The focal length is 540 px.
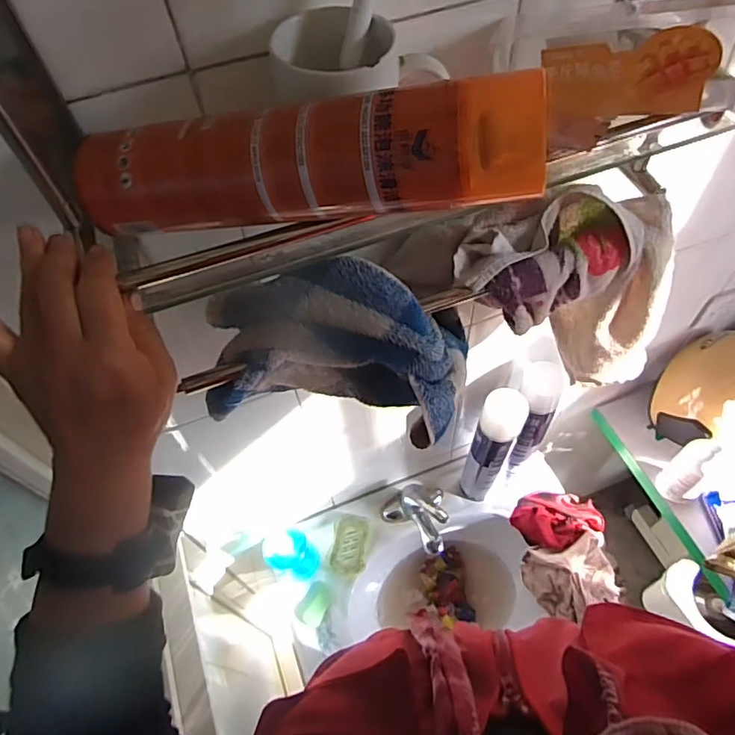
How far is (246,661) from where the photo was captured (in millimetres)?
1481

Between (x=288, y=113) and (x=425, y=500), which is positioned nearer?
(x=288, y=113)

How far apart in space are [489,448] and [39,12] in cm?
72.0

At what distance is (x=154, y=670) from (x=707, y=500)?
96.2cm

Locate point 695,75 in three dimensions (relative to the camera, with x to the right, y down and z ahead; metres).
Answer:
(0.210, -0.187, 0.348)

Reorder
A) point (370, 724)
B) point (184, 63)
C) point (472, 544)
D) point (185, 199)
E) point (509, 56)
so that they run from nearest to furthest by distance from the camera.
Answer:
point (370, 724)
point (185, 199)
point (184, 63)
point (509, 56)
point (472, 544)

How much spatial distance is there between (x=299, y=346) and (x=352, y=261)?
0.264 ft

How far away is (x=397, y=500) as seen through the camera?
1031 millimetres

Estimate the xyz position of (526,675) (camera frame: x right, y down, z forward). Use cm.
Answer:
(8.8, 17.1, 30.2)

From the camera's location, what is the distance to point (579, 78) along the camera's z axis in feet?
1.227

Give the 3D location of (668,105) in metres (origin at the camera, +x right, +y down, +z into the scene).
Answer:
(0.204, -0.178, 0.369)

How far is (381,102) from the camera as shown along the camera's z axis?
10.91 inches

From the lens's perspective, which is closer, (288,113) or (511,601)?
(288,113)

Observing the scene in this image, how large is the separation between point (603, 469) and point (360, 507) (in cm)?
91.3

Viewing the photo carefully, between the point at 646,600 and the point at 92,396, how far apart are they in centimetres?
155.7

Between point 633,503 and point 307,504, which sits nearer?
point 307,504

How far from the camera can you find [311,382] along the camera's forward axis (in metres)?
0.477

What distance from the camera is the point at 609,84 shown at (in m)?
0.370

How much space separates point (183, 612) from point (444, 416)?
1.824ft

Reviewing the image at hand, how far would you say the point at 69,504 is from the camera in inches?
12.79

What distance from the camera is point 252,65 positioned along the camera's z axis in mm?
349

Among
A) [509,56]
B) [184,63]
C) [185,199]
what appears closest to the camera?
[185,199]

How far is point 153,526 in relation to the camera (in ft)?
1.194
